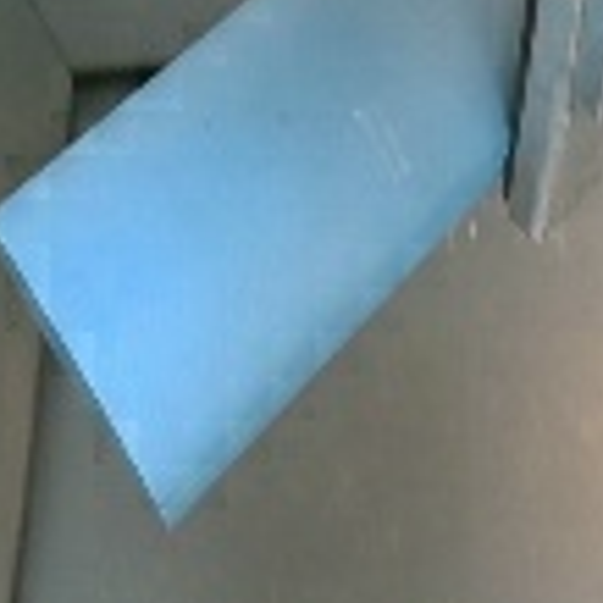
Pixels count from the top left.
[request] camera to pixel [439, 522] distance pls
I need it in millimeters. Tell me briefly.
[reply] The range from the camera to pixel [439, 522] is 239 mm.
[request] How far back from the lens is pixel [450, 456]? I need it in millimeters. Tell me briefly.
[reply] From the viewpoint of this photo, pixel [450, 456] is 247 mm away.
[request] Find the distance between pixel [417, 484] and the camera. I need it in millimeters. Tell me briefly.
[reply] Pixel [417, 484] appears at a camera distance of 244 mm.
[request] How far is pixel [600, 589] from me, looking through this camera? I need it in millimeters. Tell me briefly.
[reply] The camera is separated from pixel [600, 589] by 228 mm.
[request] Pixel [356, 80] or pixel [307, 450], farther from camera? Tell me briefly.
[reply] Given pixel [356, 80] and pixel [307, 450], the farther one from the lens is pixel [307, 450].
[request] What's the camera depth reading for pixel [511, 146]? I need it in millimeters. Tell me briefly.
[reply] In this image, the depth of pixel [511, 146] is roughly 139 mm.
